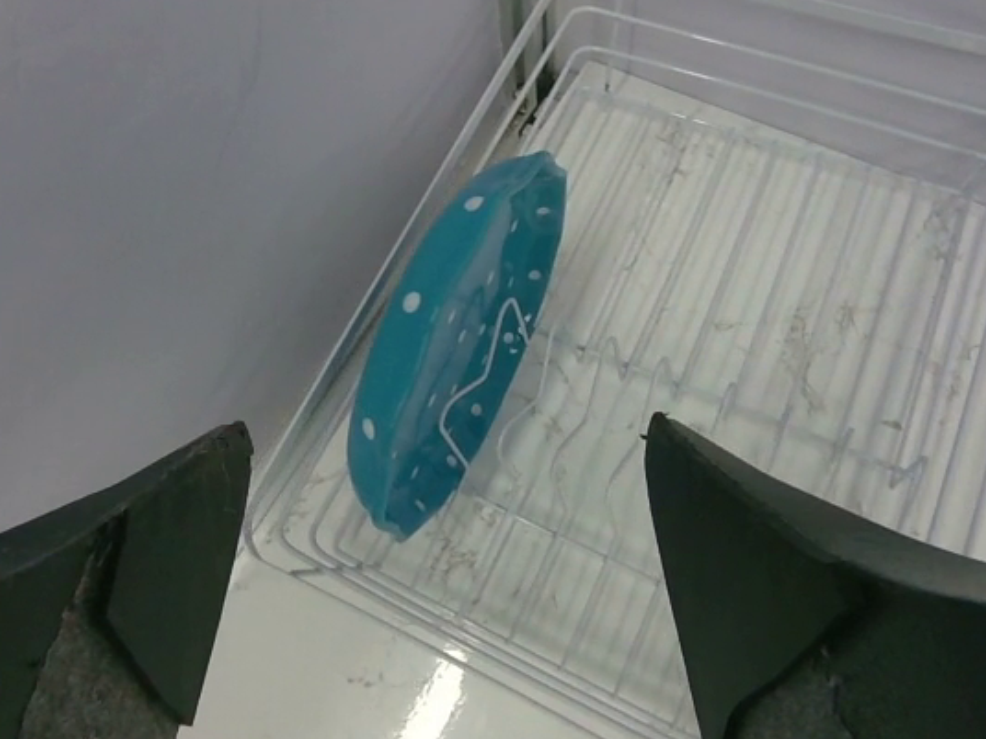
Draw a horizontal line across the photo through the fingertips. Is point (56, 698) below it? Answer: yes
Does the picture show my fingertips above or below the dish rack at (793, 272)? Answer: below
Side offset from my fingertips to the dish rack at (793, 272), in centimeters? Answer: 22.1 centimetres right
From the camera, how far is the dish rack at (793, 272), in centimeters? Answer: about 46.3 centimetres
